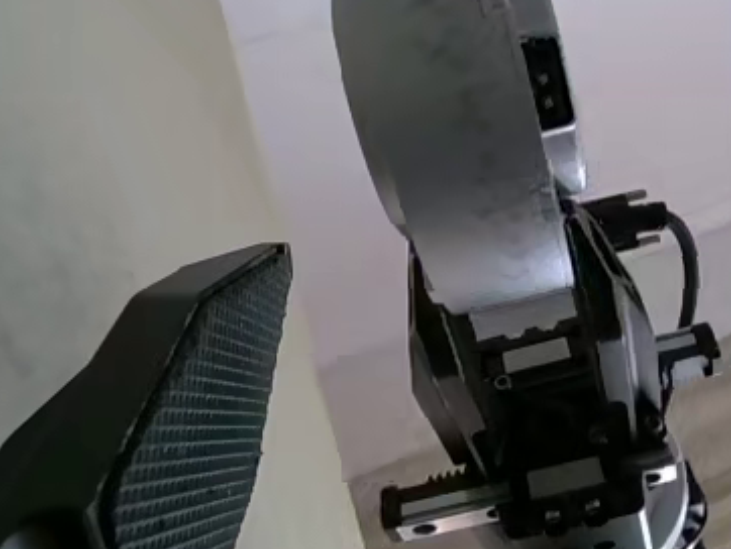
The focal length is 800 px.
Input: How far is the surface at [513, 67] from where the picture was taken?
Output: Approximately 9.7 centimeters.
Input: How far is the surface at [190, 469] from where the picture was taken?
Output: Approximately 7.7 centimeters.
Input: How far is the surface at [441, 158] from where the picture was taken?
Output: Approximately 10.2 centimeters.
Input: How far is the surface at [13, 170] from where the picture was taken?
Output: Approximately 28.5 centimeters.
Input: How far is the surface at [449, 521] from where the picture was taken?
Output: Approximately 21.2 centimeters.
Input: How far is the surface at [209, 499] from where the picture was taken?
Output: Approximately 8.2 centimeters.
